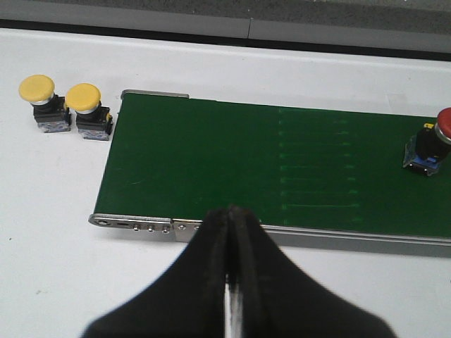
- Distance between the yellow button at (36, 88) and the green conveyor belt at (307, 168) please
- 31.7cm.
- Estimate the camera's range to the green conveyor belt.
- 38.2cm.
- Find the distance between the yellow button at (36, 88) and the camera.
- 39.4cm.
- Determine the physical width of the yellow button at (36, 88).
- 3.7cm.
